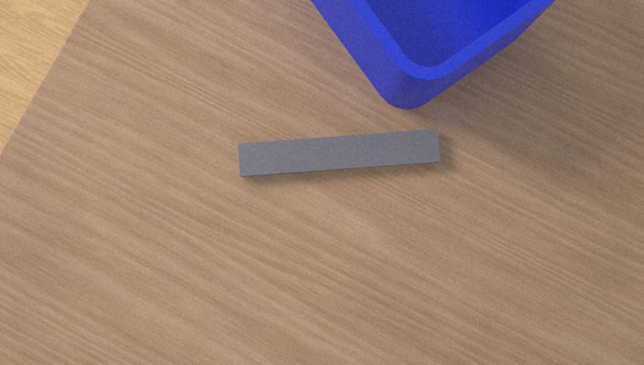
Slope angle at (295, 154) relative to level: 0°
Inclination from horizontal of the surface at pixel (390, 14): 0°
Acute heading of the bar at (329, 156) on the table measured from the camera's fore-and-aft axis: 86°
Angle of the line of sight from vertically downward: 5°
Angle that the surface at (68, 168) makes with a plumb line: 90°
